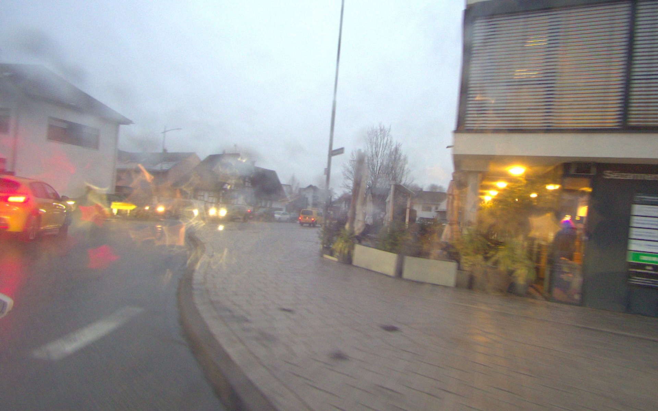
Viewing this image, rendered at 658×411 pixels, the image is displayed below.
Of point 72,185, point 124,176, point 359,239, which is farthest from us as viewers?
point 124,176

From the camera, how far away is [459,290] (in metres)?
7.69

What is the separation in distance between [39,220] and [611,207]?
41.8 feet

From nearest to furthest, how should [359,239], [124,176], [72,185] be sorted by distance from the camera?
[359,239] → [72,185] → [124,176]

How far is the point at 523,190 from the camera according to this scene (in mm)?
8143

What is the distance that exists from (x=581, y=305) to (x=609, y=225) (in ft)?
5.54

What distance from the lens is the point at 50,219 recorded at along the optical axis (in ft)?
28.8

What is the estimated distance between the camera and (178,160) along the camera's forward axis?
54344 millimetres

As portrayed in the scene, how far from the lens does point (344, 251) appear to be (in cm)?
897

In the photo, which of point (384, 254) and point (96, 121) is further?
point (96, 121)

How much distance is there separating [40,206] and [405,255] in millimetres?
8821

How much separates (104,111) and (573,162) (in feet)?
109

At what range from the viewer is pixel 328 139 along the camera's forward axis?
1024 cm

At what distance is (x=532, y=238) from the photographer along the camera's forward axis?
28.6 feet

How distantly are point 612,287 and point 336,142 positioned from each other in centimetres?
735

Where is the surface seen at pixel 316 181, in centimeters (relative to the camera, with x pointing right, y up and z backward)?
(-42, 99, -1032)

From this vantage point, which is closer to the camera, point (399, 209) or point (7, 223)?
point (7, 223)

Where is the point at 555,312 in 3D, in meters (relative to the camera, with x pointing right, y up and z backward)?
(4.20, -1.76, -6.30)

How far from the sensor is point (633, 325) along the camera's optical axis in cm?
589

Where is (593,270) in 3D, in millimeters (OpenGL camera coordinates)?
(5428, -1097, -6986)

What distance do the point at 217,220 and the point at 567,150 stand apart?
83.3ft

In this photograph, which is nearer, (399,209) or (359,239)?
(359,239)

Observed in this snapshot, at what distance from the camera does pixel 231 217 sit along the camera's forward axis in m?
28.0
